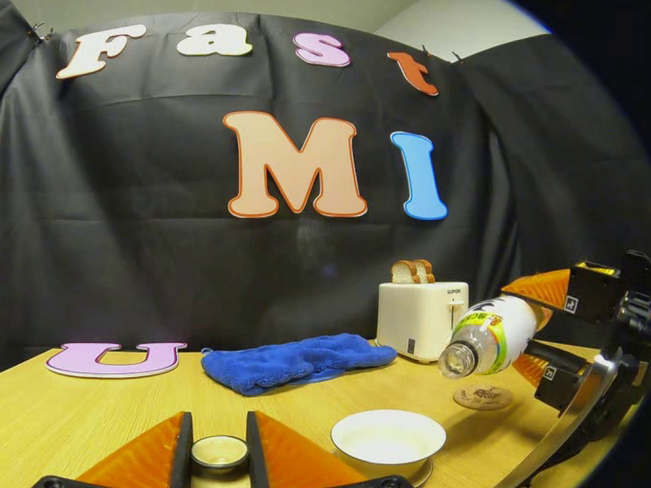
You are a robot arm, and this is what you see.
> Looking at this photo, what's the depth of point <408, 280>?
Approximately 26.7 in.
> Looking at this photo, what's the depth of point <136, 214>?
Approximately 23.6 in.
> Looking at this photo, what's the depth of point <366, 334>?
Approximately 31.0 in.
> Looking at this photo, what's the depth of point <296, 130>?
Approximately 30.4 in.
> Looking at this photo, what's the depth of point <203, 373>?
Approximately 17.2 in.
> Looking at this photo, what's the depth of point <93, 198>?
Approximately 22.3 in.
